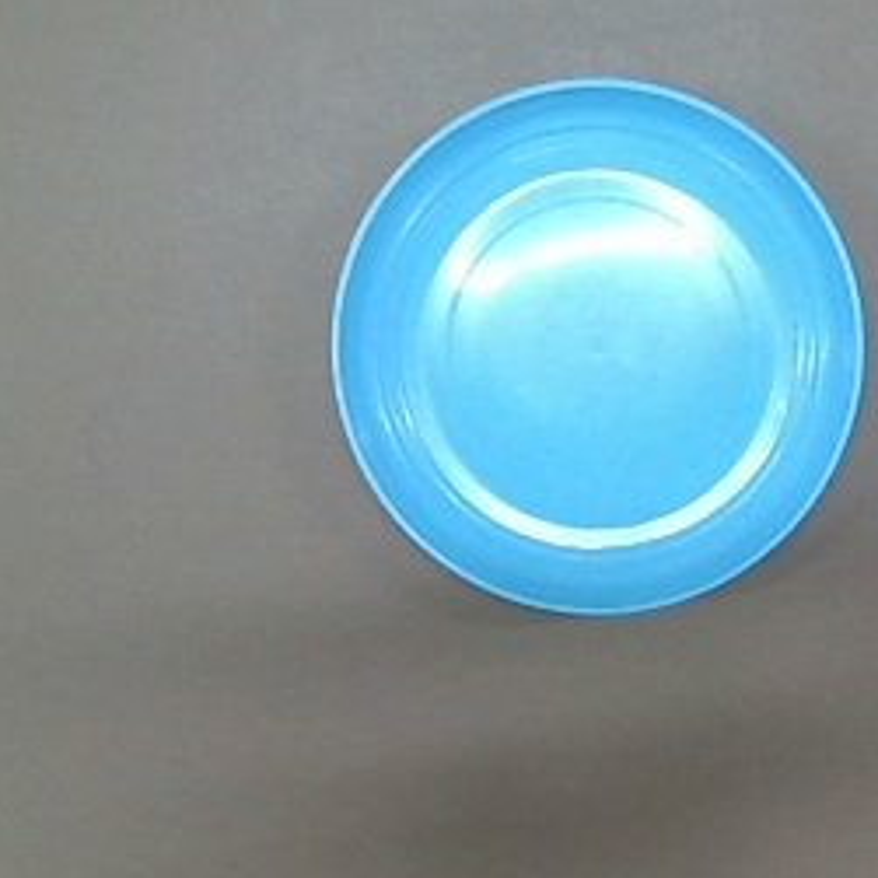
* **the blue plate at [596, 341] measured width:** 19.7 centimetres
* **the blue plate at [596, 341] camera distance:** 52.1 centimetres
